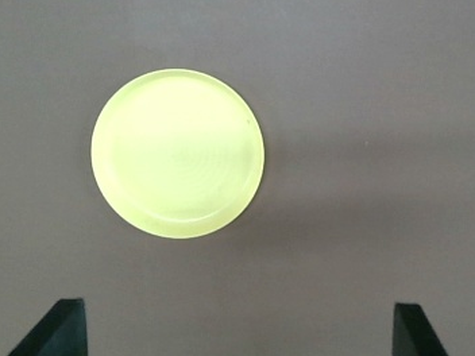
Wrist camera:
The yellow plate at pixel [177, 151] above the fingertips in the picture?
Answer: Yes
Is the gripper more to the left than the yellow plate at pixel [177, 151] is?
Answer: No
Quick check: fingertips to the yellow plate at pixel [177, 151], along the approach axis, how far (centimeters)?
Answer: 41.0
